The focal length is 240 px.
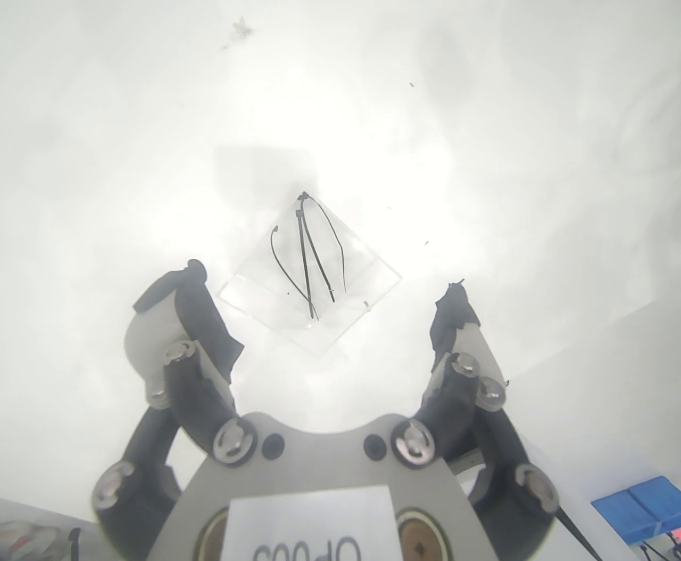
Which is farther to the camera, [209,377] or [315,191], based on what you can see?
[315,191]

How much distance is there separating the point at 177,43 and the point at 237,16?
37 millimetres

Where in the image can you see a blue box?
[637, 506]

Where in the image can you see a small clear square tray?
[344,326]

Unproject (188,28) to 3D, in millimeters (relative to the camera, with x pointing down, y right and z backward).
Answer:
(-141, -79, -134)

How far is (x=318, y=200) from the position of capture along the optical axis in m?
0.18

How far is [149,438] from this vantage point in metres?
0.07

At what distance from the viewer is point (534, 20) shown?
150 mm

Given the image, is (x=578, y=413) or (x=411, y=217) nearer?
(x=411, y=217)

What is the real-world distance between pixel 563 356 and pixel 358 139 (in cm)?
34.7

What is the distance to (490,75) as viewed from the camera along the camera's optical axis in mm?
160

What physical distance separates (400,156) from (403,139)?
11 millimetres

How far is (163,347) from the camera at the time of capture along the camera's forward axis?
8.4cm

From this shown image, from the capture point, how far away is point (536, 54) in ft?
0.52

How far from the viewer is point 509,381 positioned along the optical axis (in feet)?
0.97

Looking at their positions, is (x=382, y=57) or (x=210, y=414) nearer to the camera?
(x=210, y=414)

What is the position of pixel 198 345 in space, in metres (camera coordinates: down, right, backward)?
(0.024, -0.047, -0.085)

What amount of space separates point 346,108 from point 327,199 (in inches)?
2.32

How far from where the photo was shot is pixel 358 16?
0.14 m
